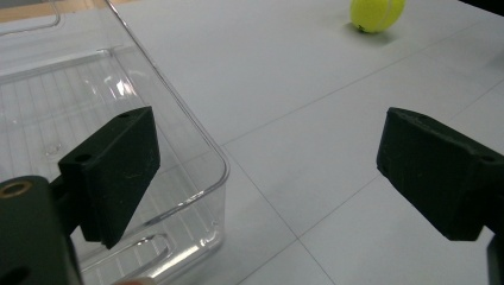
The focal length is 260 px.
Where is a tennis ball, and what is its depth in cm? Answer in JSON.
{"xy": [375, 14], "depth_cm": 32.7}
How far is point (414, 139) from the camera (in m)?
0.079
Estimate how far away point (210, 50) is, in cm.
30.1
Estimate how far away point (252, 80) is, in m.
0.270
